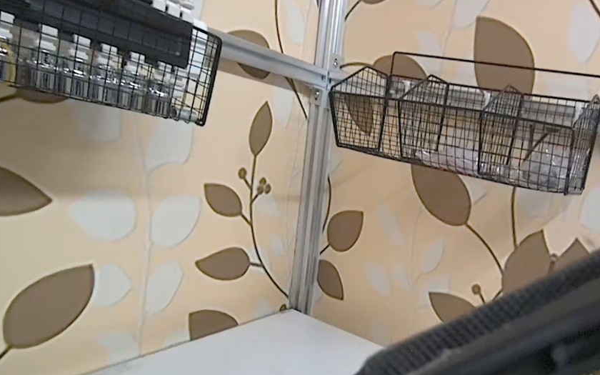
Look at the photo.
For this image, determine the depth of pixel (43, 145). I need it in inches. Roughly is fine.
25 in.
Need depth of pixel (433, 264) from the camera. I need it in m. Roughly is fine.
0.81 m.
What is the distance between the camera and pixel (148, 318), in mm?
758 mm.
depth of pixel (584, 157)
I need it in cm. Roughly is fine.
60 cm.
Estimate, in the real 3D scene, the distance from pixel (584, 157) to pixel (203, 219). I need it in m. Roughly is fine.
0.58 m.
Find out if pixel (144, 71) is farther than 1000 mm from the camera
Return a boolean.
False
